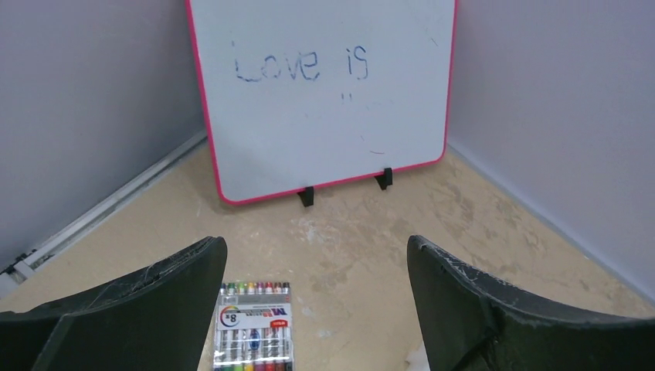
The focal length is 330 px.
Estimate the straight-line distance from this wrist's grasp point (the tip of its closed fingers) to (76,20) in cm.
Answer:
32.1

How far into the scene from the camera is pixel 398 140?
57.7cm

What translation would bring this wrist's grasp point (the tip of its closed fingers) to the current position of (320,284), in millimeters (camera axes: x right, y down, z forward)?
(-9, 114, 337)

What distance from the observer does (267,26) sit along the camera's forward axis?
0.427 meters

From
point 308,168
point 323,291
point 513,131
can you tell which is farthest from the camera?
point 513,131

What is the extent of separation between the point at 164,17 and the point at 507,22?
1.630 feet

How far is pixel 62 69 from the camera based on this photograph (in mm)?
314

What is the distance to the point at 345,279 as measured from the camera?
19.69 inches

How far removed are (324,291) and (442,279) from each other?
0.400m

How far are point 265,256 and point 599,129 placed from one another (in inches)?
22.86

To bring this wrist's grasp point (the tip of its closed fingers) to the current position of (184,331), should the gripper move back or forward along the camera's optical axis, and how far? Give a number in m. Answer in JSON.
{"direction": "back", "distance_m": 0.043}

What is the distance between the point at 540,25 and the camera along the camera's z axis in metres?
0.499

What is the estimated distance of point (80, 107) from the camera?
1.173 ft

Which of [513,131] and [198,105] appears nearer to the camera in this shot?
[198,105]

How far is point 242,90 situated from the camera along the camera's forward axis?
1.437ft

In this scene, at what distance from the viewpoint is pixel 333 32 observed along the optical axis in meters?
0.468

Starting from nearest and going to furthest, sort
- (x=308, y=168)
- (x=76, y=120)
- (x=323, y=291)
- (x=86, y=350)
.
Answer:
(x=86, y=350), (x=76, y=120), (x=323, y=291), (x=308, y=168)

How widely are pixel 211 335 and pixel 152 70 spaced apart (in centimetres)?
33.4

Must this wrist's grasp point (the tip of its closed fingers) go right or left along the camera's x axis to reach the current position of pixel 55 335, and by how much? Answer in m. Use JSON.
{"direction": "left", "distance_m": 0.040}

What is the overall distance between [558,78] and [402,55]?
258 mm

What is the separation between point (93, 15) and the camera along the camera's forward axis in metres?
0.305

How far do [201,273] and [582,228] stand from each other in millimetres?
802

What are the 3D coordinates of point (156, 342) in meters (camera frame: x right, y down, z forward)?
(-0.047, 0.041, 0.089)

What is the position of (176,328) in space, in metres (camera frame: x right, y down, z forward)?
(-0.047, 0.042, 0.100)

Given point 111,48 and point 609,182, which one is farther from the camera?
point 609,182

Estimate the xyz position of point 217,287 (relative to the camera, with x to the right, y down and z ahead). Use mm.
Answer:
(-48, 41, 137)

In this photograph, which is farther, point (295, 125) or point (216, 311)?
point (295, 125)
